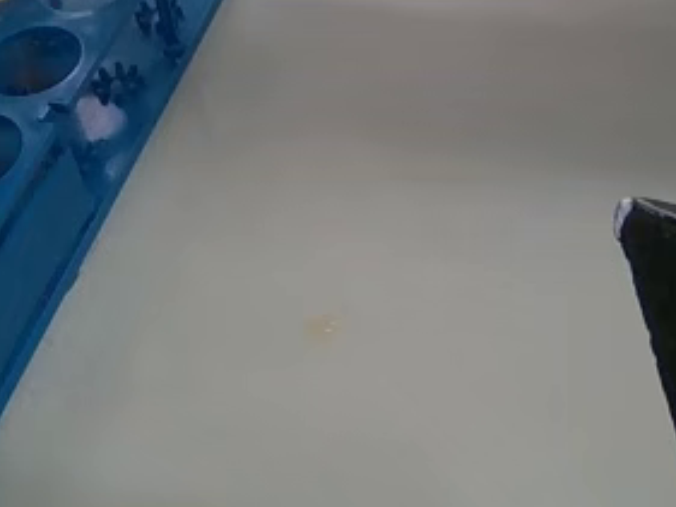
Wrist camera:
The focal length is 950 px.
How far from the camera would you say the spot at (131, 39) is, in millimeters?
I'd say 280 mm.
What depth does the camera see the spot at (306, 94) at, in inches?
Around 11.5 in.
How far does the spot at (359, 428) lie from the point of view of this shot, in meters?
Roughly 0.222 m from the viewpoint.
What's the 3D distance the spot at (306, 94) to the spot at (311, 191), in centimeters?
Best guess: 4.0 cm.
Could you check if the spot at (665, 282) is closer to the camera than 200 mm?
Yes.
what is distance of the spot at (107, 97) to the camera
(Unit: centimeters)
26.5 cm, roughly.
